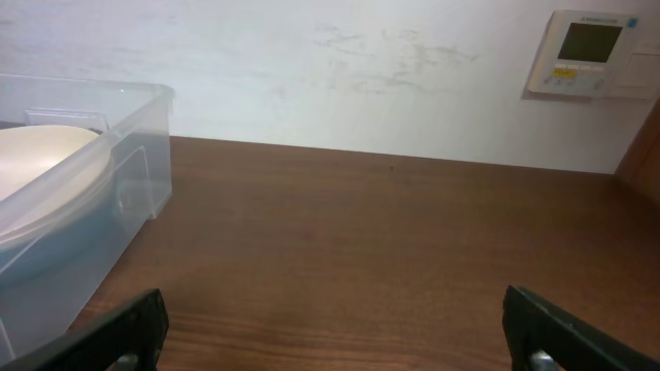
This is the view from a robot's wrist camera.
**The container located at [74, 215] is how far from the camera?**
approx. 25.6 cm

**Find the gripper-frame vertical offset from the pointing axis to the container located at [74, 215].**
down 5.7 cm

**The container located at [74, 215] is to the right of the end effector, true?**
no

